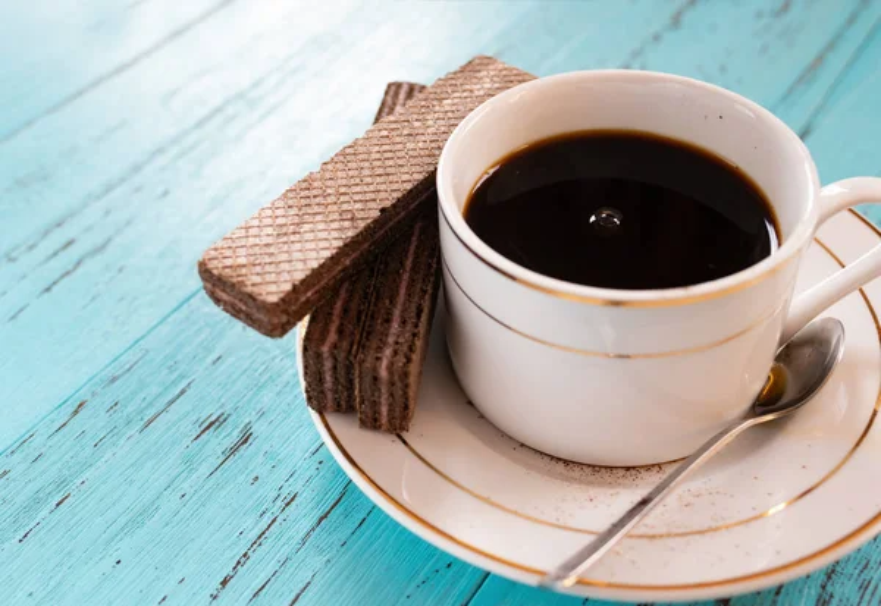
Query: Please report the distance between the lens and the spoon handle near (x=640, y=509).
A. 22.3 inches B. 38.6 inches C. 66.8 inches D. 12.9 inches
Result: D. 12.9 inches
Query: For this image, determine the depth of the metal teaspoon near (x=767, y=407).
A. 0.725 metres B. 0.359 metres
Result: B. 0.359 metres
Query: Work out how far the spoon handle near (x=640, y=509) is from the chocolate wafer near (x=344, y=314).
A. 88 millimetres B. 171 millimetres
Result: A. 88 millimetres
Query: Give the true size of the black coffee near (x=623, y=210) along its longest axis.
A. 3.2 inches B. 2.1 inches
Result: A. 3.2 inches
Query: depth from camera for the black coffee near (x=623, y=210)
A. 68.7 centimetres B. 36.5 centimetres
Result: B. 36.5 centimetres
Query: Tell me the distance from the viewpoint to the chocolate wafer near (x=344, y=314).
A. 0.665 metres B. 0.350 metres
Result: B. 0.350 metres
